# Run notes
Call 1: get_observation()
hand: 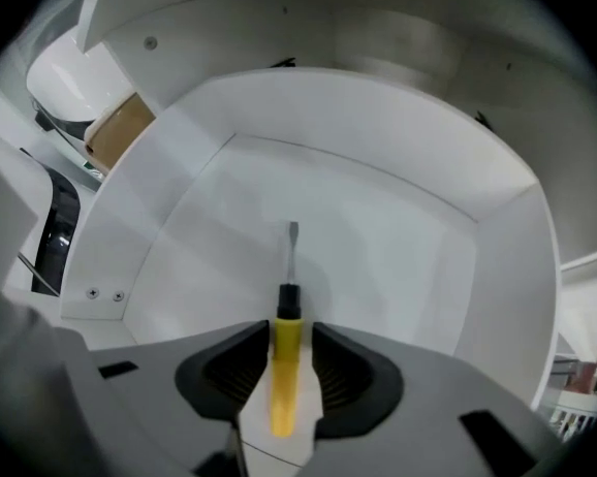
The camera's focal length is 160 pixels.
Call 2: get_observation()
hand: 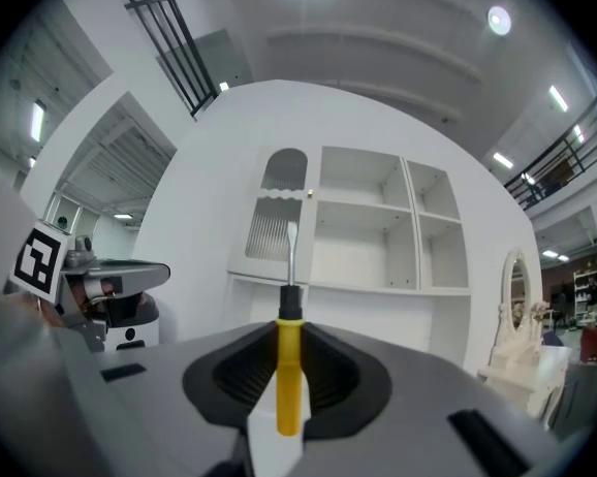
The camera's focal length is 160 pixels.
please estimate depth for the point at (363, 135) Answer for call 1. ~11.5 cm
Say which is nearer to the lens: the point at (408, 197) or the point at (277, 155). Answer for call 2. The point at (408, 197)
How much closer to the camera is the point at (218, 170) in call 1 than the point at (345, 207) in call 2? 45.4 cm
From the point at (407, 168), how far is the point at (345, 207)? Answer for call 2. ~39.0 cm
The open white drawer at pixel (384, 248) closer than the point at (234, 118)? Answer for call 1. Yes
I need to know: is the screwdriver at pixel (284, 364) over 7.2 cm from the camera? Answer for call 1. Yes
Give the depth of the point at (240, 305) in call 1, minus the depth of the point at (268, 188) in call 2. -50.3 cm
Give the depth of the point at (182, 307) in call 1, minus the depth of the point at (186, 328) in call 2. -56.6 cm
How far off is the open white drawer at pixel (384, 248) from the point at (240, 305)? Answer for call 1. ~11.8 cm
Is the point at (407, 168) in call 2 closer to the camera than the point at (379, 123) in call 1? No
